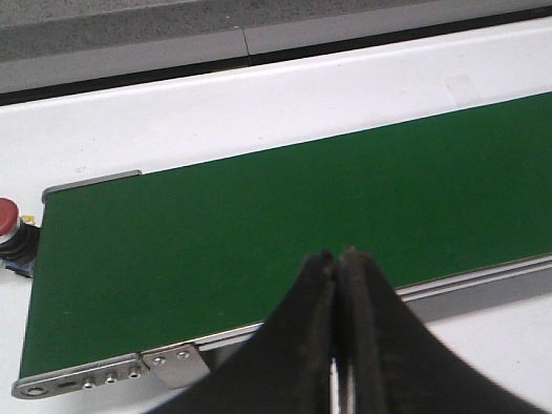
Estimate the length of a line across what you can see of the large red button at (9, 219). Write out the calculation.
Actual size ≈ 2.6 cm
Edges: (9, 200), (9, 232)
Apparent size = 232 − 200 = 32 px
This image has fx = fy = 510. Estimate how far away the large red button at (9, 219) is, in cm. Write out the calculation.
Distance from the camera = focal length × actual size / apparent size = 510 × 2.6 / 32 = 41.4 cm
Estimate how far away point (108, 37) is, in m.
0.536
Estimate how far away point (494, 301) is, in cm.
41.0
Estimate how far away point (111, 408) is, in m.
0.375
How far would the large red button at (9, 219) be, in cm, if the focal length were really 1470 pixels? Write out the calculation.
Distance from the camera = focal length × actual size / apparent size = 1470 × 2.6 / 32 = 119.4 cm
